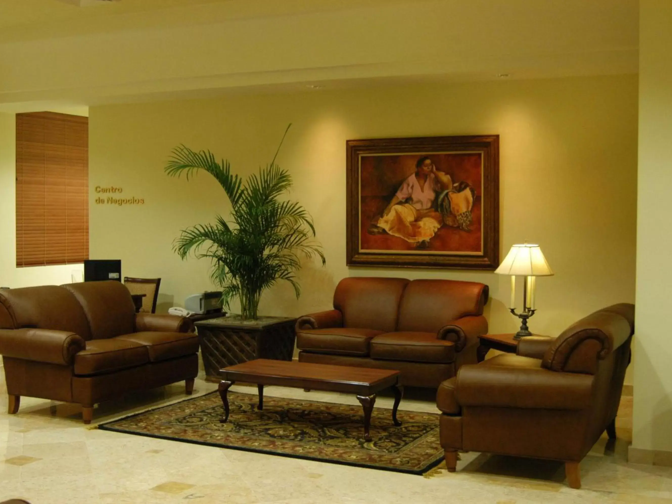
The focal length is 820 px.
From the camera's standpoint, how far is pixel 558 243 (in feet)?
25.4

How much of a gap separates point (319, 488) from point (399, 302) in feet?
10.9

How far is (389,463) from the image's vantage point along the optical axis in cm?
536

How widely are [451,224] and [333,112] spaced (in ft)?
5.82

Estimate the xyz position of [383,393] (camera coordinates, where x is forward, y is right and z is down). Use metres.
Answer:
(7.60, 0.44, 1.32)

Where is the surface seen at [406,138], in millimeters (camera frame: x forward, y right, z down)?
(8296, 714, -1152)

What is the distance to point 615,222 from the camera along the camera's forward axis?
754 centimetres

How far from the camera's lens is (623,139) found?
7.49 metres

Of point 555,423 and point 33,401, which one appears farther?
point 33,401

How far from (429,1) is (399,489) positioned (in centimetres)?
430

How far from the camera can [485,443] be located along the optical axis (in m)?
5.02

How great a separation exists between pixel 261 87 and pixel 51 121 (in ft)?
15.4

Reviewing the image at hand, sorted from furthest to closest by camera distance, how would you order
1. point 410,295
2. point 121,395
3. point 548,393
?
point 410,295 > point 121,395 > point 548,393

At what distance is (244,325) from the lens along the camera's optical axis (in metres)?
7.93

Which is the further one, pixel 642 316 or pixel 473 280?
pixel 473 280

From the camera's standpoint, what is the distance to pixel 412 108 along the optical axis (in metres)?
8.30

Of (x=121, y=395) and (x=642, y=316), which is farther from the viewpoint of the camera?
(x=121, y=395)

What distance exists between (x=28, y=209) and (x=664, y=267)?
8.76 meters

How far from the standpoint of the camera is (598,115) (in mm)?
7570

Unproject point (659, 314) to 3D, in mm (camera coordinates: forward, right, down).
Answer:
(5351, 2129, 414)

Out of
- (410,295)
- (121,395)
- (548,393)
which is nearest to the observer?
(548,393)

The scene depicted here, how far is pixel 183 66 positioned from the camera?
8.33m

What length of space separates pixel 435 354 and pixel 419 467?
1831 millimetres
